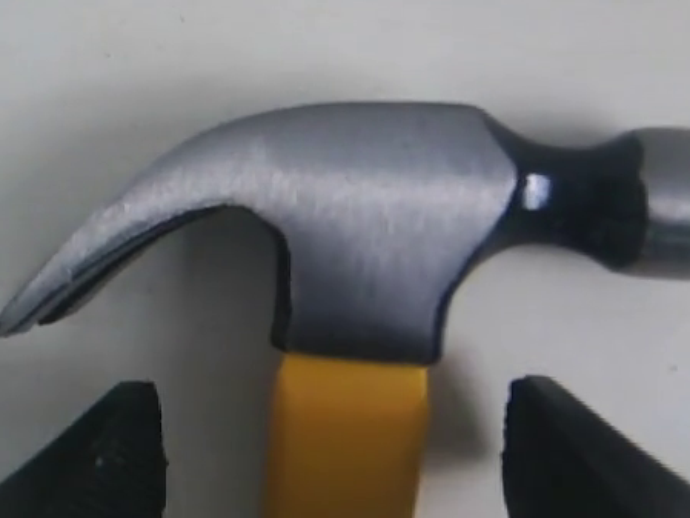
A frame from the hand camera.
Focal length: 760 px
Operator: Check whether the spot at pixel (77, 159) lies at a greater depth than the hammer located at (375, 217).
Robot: Yes
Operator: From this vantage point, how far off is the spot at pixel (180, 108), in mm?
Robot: 134 mm
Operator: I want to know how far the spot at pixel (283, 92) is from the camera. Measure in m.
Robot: 0.132 m
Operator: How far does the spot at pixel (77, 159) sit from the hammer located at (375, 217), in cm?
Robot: 6.3 cm
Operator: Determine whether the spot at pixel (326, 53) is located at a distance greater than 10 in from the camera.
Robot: No
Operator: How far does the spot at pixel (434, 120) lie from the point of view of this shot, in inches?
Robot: 4.1 in
